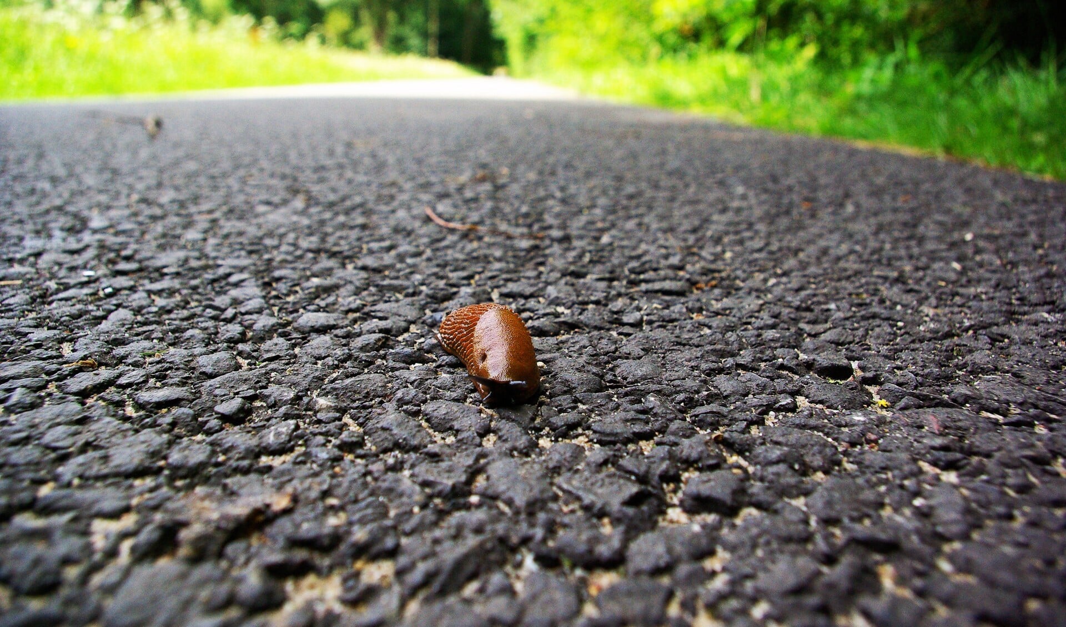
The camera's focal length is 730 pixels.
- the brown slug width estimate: 17 mm
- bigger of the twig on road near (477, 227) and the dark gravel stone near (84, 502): the twig on road
